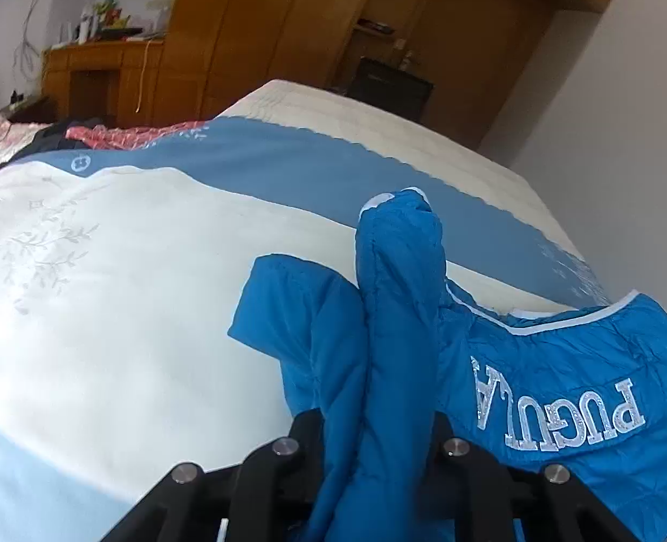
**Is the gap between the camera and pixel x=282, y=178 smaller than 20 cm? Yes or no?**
no

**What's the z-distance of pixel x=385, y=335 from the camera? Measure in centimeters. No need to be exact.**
10 cm

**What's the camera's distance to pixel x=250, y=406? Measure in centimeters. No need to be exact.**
22 cm

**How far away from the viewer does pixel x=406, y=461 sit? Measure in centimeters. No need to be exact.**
7 cm

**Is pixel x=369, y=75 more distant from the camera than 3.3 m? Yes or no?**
no

